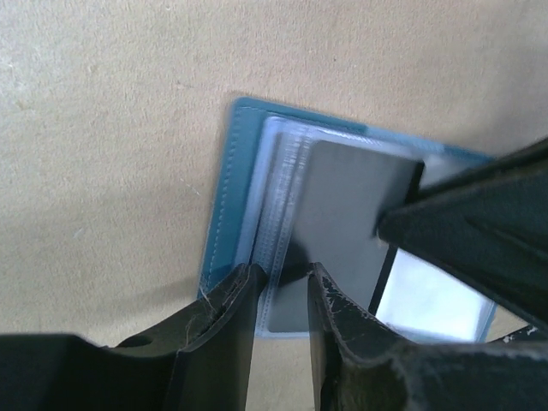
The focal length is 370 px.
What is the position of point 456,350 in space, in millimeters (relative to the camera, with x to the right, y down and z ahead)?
(16, 13, 31)

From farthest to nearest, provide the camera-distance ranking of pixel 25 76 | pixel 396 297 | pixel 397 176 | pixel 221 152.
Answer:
pixel 396 297 → pixel 397 176 → pixel 221 152 → pixel 25 76

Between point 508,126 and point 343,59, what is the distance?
0.105 metres

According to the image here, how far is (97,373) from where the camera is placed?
0.037 metres

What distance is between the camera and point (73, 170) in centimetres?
12.9

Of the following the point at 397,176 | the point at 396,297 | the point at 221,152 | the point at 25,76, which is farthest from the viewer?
the point at 396,297

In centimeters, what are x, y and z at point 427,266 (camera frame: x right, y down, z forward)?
(8.3, 3.3, 19.2)

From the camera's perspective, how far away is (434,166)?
173 mm

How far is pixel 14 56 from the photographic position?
114 mm

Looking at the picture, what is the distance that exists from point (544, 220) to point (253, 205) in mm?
107

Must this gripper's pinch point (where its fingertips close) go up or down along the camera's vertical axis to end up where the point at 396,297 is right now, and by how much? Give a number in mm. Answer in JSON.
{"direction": "down", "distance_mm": 23}

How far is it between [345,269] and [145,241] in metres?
0.089

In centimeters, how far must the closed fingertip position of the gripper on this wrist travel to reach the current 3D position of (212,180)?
4.5

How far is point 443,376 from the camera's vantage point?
0.029 metres

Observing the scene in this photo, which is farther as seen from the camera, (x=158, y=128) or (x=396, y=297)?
(x=396, y=297)

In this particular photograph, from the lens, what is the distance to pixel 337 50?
0.144 m

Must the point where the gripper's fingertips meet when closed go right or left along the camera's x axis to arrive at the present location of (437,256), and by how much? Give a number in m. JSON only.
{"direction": "right", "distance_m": 0.064}

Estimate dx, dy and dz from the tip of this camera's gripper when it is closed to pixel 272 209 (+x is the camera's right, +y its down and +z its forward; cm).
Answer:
(-0.4, -2.5, 0.4)

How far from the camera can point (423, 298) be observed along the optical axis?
7.85 inches

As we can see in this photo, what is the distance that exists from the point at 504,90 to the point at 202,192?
0.157 meters

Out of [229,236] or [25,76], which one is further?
[229,236]

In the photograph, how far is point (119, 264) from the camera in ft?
0.473

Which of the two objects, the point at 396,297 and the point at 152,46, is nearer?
the point at 152,46

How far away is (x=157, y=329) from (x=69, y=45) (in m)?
0.092

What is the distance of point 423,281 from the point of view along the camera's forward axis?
0.194 m

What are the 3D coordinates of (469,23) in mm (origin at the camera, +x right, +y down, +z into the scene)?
(88, -82, 159)

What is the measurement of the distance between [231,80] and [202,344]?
97 mm
